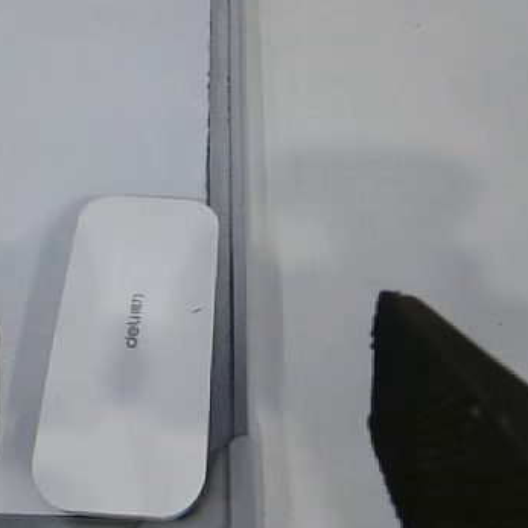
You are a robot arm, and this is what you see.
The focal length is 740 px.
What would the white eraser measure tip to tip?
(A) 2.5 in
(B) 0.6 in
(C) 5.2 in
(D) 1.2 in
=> (C)
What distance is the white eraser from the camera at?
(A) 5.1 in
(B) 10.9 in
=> (B)
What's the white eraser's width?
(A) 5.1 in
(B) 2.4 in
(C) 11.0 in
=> (B)
